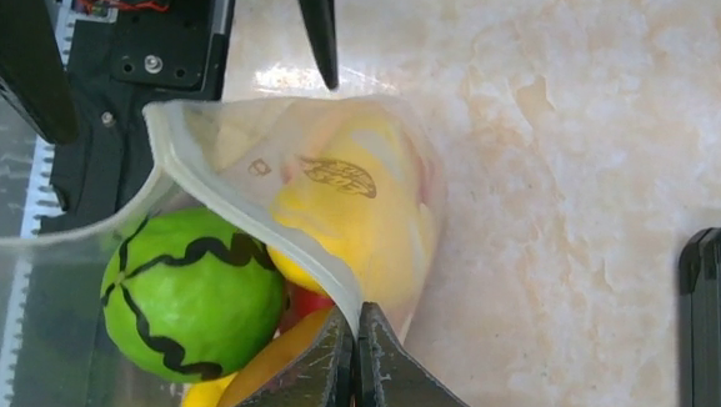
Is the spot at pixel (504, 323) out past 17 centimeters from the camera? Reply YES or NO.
YES
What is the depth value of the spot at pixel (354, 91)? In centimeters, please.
Roughly 42.9 centimeters
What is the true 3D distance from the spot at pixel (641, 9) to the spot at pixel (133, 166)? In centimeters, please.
Roughly 42.2 centimeters
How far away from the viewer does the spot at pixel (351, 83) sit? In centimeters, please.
Roughly 43.1 centimeters
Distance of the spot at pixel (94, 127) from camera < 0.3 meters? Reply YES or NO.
NO
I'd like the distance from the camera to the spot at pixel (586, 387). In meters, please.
Roughly 0.389 meters
